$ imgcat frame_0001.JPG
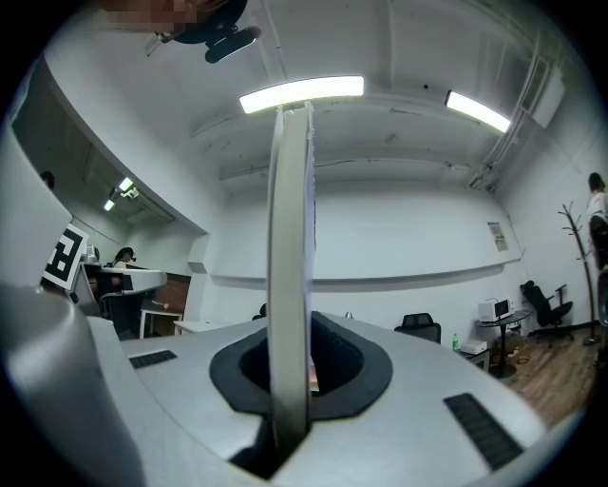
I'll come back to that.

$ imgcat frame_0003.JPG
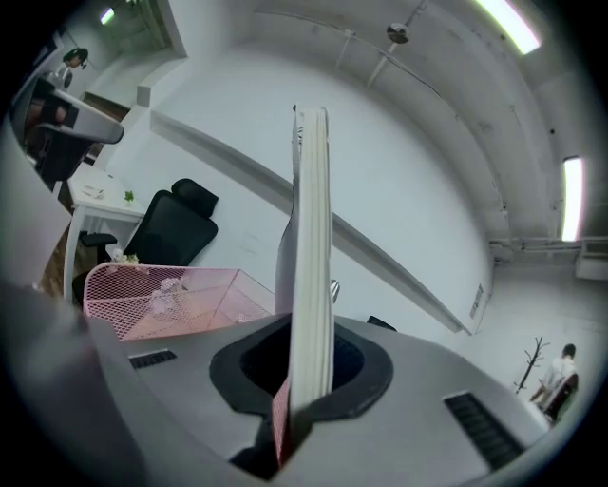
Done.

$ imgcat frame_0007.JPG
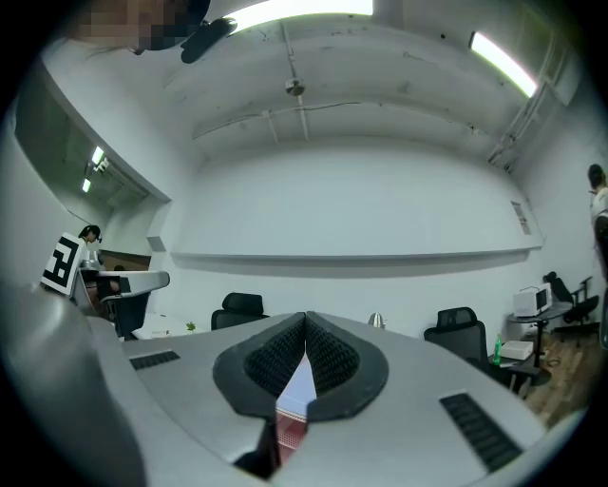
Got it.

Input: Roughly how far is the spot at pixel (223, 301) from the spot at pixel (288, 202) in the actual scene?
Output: Around 1.08 meters
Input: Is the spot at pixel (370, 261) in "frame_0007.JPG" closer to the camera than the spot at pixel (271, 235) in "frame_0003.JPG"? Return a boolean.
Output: False
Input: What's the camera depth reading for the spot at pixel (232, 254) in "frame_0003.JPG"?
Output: Around 0.95 meters
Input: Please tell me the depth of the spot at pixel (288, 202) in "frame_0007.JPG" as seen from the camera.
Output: Around 1.37 meters
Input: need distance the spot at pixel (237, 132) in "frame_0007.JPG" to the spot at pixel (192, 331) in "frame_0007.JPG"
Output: Around 2.44 meters
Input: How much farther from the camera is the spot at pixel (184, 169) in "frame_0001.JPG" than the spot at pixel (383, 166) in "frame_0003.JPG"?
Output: 0.61 meters
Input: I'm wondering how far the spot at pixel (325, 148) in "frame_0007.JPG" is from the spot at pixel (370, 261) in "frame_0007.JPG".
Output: Around 1.44 meters
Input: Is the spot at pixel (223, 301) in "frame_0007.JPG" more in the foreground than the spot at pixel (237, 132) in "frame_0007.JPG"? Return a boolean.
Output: True
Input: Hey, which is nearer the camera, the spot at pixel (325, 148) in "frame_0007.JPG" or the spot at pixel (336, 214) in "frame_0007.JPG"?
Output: The spot at pixel (336, 214) in "frame_0007.JPG"
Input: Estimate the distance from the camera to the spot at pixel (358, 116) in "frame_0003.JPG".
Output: Around 1.03 meters
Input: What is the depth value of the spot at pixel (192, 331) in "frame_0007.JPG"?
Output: Around 0.92 meters
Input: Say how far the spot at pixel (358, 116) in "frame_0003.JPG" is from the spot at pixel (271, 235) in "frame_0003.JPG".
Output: Around 1.33 meters
